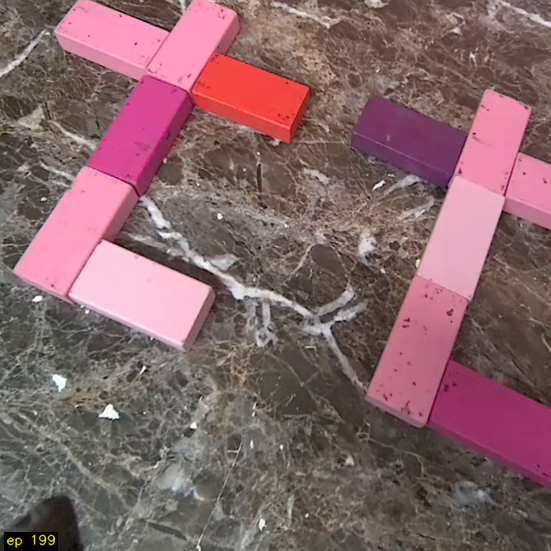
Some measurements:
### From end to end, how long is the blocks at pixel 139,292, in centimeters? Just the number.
6.3

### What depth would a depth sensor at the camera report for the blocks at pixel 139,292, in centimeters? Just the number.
24.8

